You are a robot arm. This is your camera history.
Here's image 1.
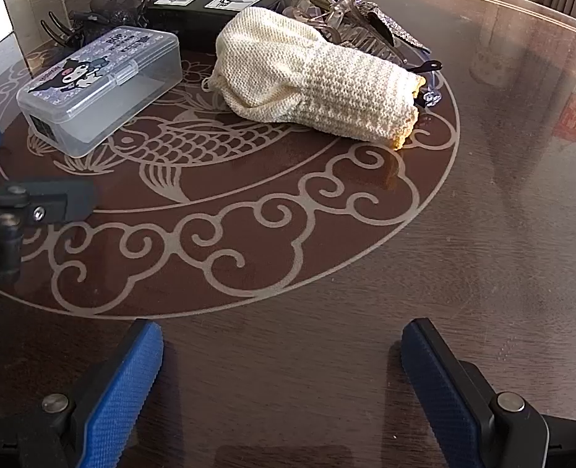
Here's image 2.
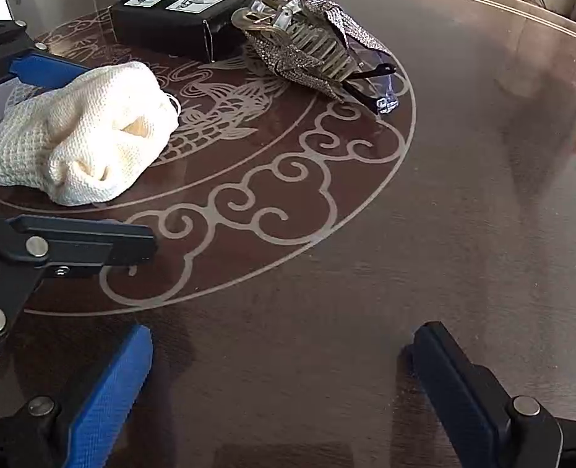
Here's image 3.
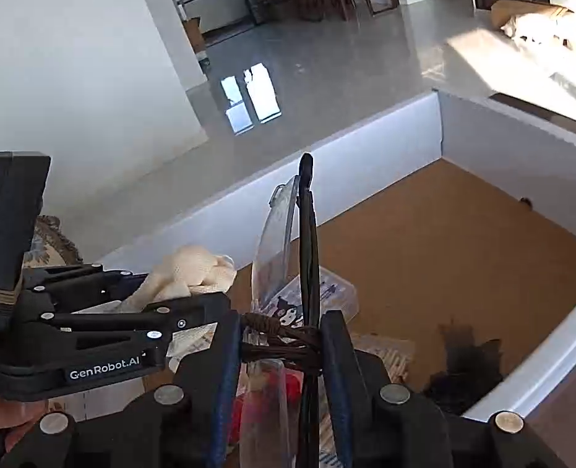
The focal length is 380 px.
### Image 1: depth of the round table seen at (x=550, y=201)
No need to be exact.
161 mm

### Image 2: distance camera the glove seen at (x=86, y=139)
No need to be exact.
135 mm

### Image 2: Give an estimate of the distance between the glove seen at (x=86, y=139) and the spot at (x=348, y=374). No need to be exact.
131 mm

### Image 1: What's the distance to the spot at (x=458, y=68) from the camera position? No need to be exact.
236 mm

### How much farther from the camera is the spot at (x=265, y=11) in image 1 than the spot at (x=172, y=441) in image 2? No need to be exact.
75 mm

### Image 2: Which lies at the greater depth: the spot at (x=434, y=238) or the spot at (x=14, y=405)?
the spot at (x=434, y=238)

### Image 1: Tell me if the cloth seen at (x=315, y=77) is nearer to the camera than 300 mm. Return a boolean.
true

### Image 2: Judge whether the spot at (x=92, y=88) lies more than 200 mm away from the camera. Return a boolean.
false

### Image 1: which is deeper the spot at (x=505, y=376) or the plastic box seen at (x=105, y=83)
the plastic box seen at (x=105, y=83)

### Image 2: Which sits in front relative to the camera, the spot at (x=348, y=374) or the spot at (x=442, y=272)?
the spot at (x=348, y=374)

